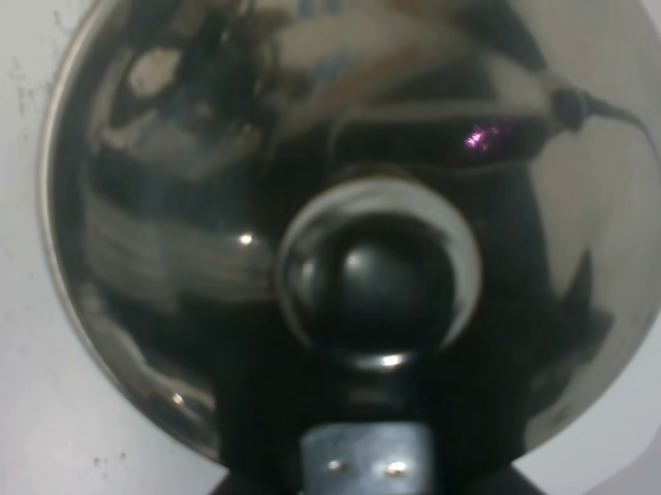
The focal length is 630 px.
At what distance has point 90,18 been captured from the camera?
0.17m

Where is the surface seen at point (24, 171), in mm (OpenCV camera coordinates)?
(-89, -22, 183)

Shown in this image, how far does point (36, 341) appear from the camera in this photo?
22.1 centimetres

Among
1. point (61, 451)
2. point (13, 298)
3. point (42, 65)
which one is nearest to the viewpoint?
point (42, 65)

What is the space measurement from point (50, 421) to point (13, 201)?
0.10 m

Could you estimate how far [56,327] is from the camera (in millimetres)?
222

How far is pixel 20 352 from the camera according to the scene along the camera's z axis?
22.1cm

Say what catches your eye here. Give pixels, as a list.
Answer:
- knobbed lid (377,272)
- stainless steel teapot (197,206)

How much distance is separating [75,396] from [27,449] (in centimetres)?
3.0

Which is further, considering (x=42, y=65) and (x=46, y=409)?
(x=46, y=409)

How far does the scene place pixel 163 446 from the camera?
29.1 cm

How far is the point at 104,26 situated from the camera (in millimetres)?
167

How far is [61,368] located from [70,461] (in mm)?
56

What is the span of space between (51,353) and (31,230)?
55 millimetres

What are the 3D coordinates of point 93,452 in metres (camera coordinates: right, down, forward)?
(-0.102, 0.087, 0.270)

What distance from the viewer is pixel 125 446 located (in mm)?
277

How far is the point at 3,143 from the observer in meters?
0.18

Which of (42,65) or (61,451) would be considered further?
(61,451)
